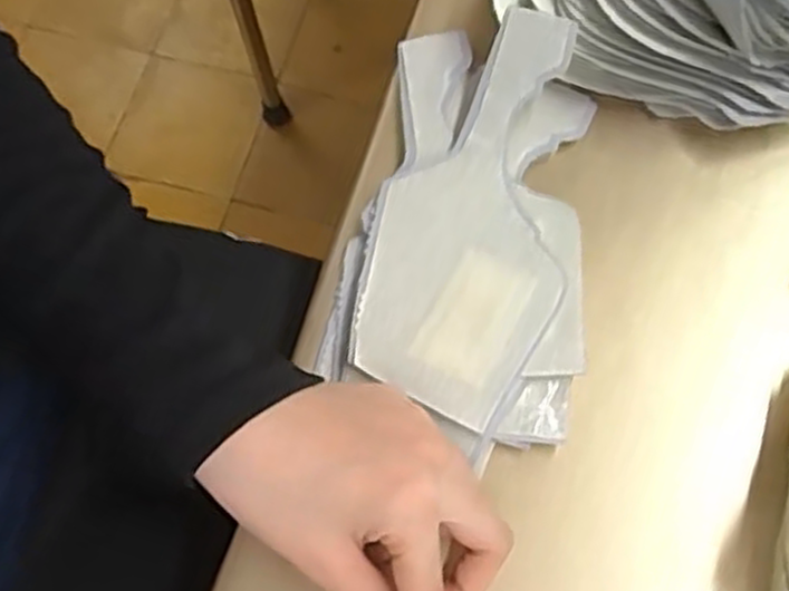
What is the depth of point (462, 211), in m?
0.357
